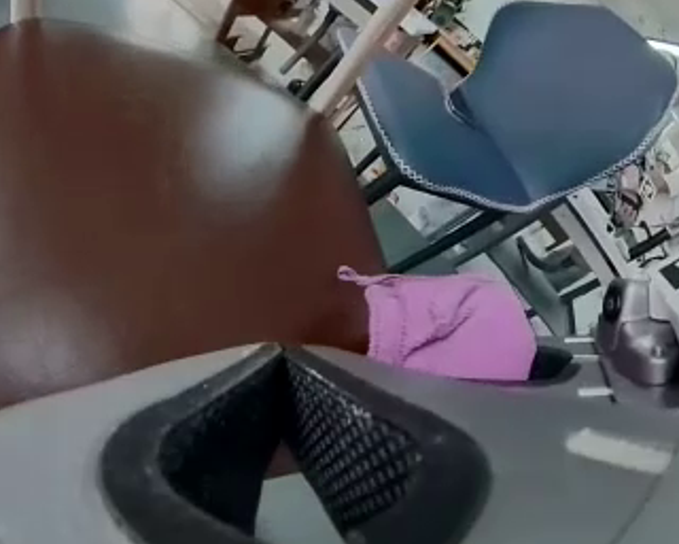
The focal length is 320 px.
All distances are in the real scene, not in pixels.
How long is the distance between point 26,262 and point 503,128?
777 millimetres

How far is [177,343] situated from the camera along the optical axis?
15.6 cm

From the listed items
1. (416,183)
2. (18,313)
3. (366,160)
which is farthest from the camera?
(366,160)

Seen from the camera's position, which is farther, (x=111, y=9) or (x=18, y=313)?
(x=111, y=9)

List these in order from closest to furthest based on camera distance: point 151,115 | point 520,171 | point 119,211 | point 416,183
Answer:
point 119,211
point 151,115
point 416,183
point 520,171

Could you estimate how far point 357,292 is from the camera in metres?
0.247

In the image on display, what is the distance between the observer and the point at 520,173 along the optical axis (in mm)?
606

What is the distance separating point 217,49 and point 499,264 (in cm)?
128.7

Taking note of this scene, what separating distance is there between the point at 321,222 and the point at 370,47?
18.5 cm

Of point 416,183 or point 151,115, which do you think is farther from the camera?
point 416,183

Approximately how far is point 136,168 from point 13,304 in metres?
0.110

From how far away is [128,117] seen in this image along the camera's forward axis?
17.8cm

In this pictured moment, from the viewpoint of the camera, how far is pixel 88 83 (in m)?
0.163

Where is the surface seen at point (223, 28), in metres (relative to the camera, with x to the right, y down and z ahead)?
(-0.389, -0.854, 0.870)

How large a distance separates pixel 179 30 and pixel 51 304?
1.180 metres

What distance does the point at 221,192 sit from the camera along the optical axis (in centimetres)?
20.7

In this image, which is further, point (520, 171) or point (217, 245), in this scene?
point (520, 171)

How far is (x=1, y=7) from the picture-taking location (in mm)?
393

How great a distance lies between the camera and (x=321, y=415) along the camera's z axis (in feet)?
0.307

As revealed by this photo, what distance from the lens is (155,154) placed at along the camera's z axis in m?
0.184

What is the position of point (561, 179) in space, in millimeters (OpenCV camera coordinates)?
(426, -152, 551)

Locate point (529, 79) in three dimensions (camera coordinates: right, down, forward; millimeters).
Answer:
(415, -371, 561)

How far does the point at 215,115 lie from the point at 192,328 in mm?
176
